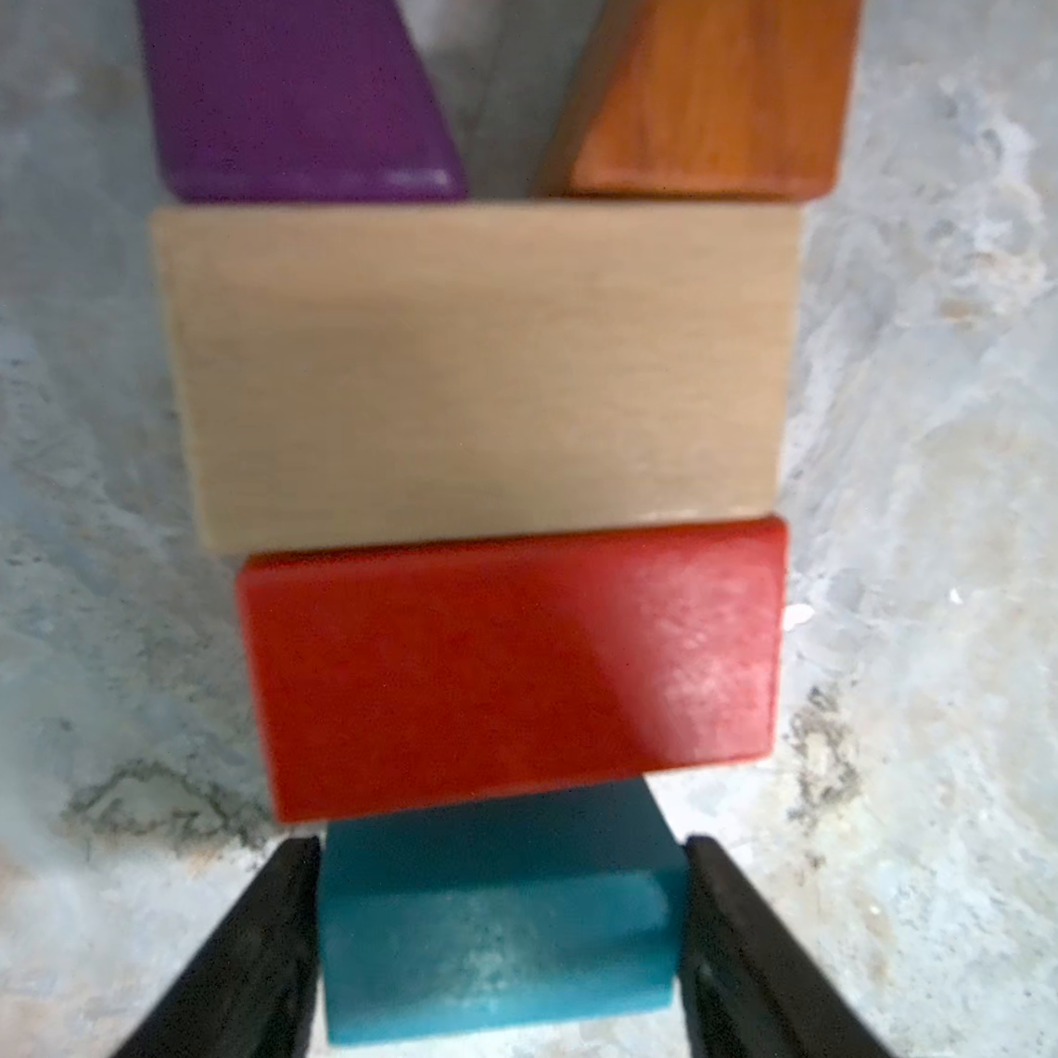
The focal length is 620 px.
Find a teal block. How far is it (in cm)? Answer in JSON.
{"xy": [489, 927], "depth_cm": 7.7}
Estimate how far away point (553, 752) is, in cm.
7.1
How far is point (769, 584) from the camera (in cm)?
6.9
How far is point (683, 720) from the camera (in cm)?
7.3
